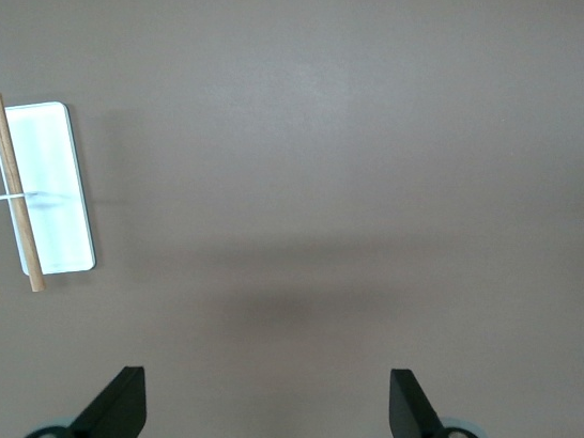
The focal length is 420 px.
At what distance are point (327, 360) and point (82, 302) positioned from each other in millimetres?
378

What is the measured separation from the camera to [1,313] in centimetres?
62.9

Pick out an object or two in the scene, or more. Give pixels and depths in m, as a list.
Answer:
- rack [43, 189]: 0.582 m

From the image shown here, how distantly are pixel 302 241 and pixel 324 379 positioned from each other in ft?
0.717

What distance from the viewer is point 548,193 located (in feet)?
1.864

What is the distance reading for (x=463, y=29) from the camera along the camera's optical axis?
1.753 feet

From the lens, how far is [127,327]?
626 millimetres

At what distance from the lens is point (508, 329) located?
605 mm

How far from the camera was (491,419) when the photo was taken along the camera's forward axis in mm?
631

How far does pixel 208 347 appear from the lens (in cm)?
62.7

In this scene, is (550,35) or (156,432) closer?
(550,35)

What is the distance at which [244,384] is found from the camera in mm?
635

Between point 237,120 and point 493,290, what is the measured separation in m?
0.438

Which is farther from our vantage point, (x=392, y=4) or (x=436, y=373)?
(x=436, y=373)

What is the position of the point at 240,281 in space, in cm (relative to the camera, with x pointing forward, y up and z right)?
(60.7, -9.2, -7.6)

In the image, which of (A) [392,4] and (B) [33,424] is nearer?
(A) [392,4]

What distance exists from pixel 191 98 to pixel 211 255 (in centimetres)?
22.1

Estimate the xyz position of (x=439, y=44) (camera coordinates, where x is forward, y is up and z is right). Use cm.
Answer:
(53.9, 22.9, 19.3)
